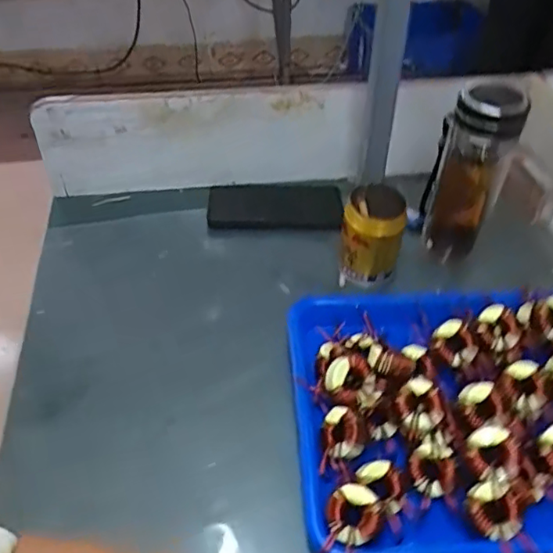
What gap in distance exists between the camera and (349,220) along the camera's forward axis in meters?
0.601

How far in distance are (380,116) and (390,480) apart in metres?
0.384

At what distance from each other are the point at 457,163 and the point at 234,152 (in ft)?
0.959

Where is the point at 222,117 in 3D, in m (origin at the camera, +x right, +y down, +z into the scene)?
(-0.067, -0.197, 0.717)

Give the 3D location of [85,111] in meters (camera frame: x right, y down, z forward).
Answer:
(-0.220, -0.190, 0.664)

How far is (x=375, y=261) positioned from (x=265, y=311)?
0.129 metres

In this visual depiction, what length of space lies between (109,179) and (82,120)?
0.112 m

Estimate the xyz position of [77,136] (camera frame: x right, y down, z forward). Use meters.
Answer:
(-0.235, -0.165, 0.679)

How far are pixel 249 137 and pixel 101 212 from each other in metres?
0.210

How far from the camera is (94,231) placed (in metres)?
0.681

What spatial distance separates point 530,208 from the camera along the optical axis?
0.718 meters

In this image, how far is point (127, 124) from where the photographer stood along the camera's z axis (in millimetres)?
689

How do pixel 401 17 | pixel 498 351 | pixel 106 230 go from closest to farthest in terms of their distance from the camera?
1. pixel 498 351
2. pixel 401 17
3. pixel 106 230

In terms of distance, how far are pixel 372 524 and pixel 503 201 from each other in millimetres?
474

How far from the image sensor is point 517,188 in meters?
0.716

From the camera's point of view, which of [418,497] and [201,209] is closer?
[418,497]

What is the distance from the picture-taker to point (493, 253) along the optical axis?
0.751 meters

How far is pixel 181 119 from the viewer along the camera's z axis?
698 millimetres

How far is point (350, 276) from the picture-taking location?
62.8 cm

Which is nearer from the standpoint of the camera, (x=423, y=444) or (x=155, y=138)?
(x=423, y=444)

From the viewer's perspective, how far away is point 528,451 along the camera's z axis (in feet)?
1.514

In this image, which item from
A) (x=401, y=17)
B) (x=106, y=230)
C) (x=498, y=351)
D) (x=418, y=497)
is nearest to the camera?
(x=418, y=497)

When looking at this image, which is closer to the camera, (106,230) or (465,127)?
(465,127)
